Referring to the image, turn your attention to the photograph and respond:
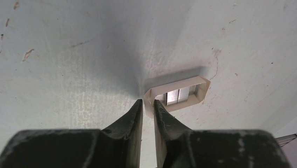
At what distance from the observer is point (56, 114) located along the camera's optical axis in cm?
13.3

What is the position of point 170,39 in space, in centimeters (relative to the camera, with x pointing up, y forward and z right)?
(3.6, 12.0, 1.7)

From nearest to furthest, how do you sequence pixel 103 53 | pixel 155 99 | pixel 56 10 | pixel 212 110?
1. pixel 56 10
2. pixel 103 53
3. pixel 155 99
4. pixel 212 110

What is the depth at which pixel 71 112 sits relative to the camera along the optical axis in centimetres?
13.7

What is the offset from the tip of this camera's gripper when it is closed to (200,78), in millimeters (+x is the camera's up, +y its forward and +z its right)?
(24, 8, 55)

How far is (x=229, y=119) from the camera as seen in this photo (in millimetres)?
269

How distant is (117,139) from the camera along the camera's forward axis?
0.042m

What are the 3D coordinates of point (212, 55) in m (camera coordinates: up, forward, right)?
(0.028, 0.148, 0.062)

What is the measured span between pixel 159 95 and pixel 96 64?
6.9 centimetres

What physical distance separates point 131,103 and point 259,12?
144mm

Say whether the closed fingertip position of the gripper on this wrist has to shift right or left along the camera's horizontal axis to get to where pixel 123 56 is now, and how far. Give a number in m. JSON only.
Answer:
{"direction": "left", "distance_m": 0.018}

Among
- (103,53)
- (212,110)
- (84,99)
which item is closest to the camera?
(103,53)

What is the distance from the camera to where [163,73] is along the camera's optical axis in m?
0.142

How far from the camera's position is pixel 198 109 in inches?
8.20

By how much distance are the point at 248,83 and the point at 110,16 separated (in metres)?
0.199

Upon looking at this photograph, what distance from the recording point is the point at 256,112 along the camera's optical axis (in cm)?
28.6

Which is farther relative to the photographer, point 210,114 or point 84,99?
point 210,114

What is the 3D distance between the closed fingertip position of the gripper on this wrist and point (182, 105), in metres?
0.047

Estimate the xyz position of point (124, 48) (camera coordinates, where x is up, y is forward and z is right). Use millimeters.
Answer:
(27, 113, -19)

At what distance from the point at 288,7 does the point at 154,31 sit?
13.1cm

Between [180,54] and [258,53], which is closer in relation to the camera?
[180,54]

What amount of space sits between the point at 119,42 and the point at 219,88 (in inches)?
5.59

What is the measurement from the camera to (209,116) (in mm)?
233

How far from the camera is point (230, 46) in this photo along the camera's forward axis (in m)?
0.147

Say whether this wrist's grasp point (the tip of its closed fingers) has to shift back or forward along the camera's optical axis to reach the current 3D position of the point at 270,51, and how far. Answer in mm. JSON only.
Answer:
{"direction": "forward", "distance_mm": 24}

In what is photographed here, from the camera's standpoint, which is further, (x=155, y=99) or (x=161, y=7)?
(x=155, y=99)

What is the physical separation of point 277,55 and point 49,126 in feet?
0.874
